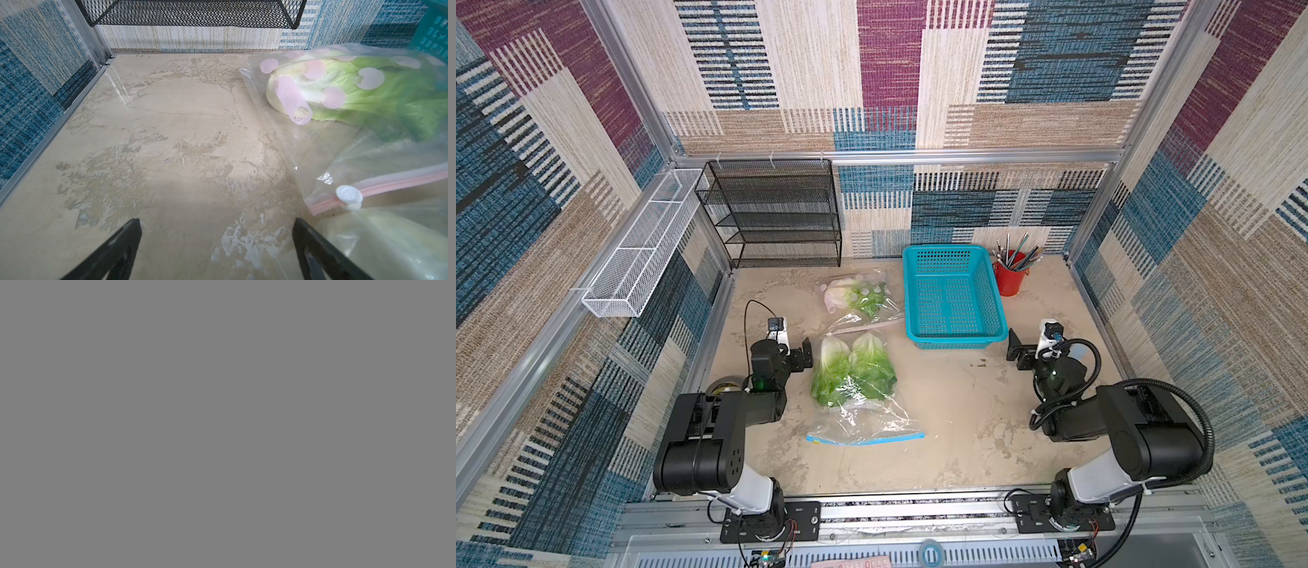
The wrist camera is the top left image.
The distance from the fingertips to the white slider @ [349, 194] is 4.2 in.
